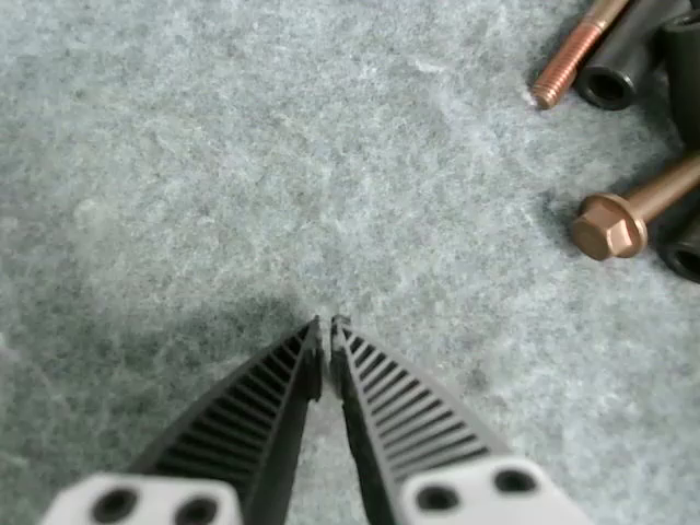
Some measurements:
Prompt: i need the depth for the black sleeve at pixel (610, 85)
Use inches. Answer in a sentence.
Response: The camera is separated from the black sleeve at pixel (610, 85) by 5.7 inches.

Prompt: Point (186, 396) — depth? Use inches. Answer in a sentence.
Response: The estimated depth of point (186, 396) from the camera is 5.3 inches.

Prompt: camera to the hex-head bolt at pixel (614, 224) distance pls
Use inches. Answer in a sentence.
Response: From the lens, the hex-head bolt at pixel (614, 224) is about 5.1 inches away.

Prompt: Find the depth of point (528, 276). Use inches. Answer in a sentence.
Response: The range from the camera to point (528, 276) is 5.5 inches.

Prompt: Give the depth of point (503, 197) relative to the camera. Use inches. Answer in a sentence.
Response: The camera sees point (503, 197) at a depth of 5.7 inches.

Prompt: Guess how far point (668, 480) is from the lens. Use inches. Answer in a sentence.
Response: The camera's distance to point (668, 480) comes out to 5.1 inches.

